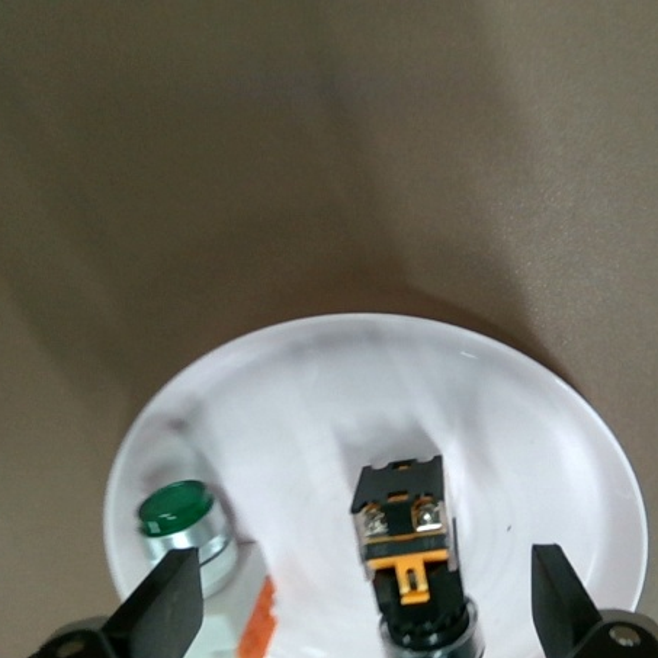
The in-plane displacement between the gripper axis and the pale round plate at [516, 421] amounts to 2 in right and 1 in up.
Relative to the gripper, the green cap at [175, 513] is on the left.
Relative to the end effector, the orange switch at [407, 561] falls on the right.
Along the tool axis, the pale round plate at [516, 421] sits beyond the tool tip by 1 in.
